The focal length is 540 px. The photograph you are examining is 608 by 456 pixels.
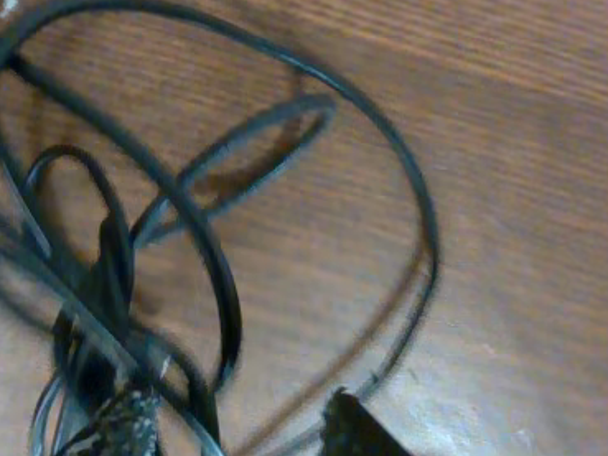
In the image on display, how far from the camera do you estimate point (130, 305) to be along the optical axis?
0.17 m

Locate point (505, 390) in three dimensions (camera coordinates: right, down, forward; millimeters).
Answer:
(70, 57, 194)

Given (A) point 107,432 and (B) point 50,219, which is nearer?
(A) point 107,432

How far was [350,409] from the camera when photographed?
8.7 centimetres

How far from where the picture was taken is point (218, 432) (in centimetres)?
16.6

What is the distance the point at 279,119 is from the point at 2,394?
0.423ft

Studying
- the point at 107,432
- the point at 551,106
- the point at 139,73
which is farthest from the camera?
the point at 551,106

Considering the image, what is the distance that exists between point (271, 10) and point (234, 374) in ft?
0.38

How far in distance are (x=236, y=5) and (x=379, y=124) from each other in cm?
5.5

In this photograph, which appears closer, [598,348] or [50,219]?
[50,219]

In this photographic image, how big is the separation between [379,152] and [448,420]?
9.9 centimetres

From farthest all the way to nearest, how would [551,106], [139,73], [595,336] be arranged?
[595,336] → [551,106] → [139,73]

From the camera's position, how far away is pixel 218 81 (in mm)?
158

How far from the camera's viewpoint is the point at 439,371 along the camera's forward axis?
7.45 inches

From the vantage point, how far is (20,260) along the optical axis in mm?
157

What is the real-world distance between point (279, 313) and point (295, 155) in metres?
0.05

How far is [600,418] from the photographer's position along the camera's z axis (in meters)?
0.20

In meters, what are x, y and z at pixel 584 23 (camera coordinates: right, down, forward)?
(0.084, -0.062, 0.170)

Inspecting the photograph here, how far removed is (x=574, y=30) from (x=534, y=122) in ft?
0.10

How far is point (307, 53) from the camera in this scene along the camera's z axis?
0.16 m

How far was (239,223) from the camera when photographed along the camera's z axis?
16.8 cm

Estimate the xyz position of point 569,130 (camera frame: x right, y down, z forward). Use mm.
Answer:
(83, -31, 176)
